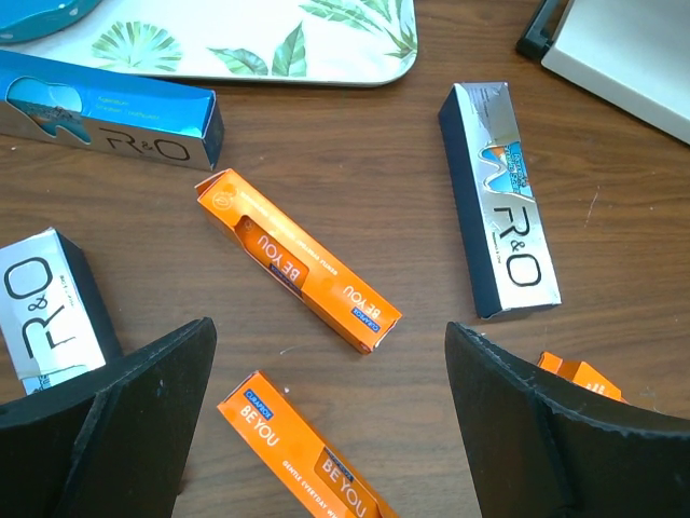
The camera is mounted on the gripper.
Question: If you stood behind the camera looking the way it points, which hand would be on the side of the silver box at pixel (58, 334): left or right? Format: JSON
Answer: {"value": "left"}

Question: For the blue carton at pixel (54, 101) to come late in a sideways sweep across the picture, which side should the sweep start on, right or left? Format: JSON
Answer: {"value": "right"}

